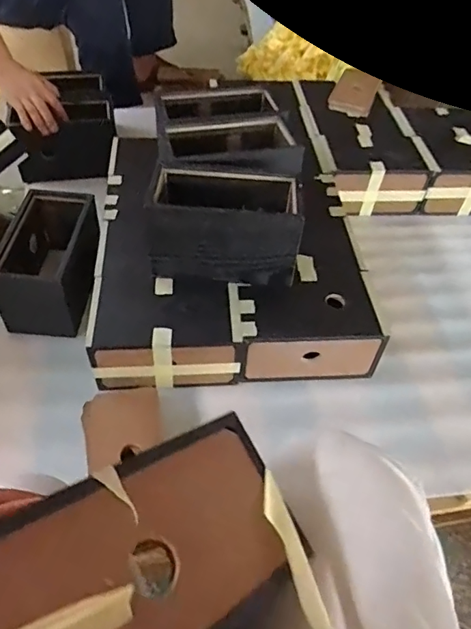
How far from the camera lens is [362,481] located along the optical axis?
1.225 ft

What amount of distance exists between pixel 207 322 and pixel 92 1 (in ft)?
3.062

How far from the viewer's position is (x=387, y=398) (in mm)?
749

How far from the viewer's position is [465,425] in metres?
0.706

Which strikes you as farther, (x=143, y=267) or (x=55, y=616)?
(x=143, y=267)

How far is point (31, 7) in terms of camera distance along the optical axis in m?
1.230

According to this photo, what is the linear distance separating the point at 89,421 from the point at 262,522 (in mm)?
399

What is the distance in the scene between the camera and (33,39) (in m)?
1.393

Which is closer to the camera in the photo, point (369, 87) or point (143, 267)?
point (143, 267)

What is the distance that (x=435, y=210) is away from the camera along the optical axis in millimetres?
1042

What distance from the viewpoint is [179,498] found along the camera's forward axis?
300mm

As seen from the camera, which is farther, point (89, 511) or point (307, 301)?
point (307, 301)

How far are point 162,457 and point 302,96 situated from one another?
103.5 cm

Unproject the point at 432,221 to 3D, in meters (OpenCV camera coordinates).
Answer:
(0.421, -0.198, 1.044)

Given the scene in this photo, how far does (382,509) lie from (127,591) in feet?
0.638

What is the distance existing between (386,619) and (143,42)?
1.638 meters

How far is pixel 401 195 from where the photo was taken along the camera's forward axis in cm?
101.1

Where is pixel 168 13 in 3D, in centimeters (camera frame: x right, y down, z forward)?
(-20.8, -92.9, 150.8)

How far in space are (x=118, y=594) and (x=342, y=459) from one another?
203 millimetres

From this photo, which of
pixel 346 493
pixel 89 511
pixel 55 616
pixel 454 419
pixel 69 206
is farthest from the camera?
pixel 69 206

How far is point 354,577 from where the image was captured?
0.327 metres

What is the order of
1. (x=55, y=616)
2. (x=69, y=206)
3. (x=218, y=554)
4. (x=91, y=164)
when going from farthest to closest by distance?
(x=91, y=164)
(x=69, y=206)
(x=218, y=554)
(x=55, y=616)

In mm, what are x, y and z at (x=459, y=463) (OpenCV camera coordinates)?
(311, 207, 678)
